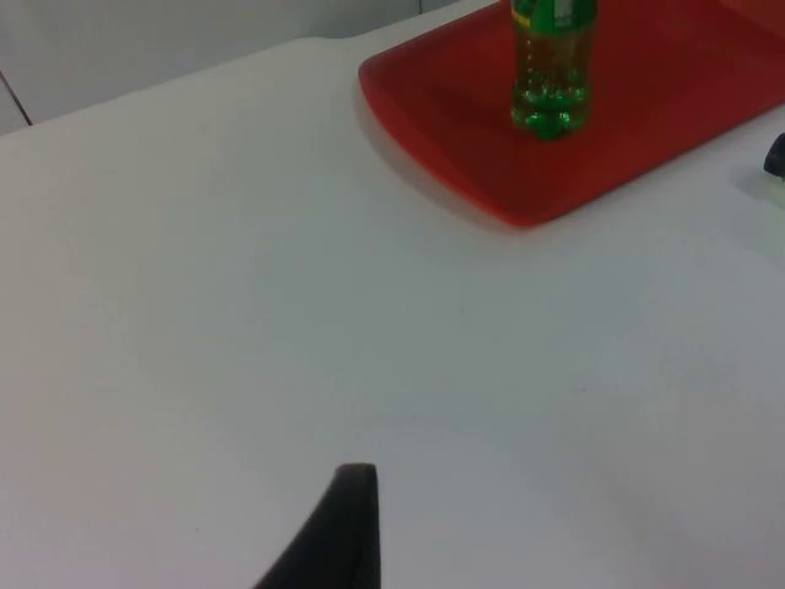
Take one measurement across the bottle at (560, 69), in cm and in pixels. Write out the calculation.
Real size ≈ 5.3 cm
Opposite edges: (516, 69), (588, 69)
Size in pixels = 588 − 516 = 72 px
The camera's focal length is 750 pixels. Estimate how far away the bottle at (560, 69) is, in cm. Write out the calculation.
Depth = focal length × real size ÷ size in pixels = 750 × 5.3 ÷ 72 = 55.2 cm
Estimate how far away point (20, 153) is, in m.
0.674
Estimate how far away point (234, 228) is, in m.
0.583
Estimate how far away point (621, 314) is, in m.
0.491
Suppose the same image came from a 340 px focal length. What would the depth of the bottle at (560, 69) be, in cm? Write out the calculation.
Depth = focal length × real size ÷ size in pixels = 340 × 5.3 ÷ 72 = 25.0 cm
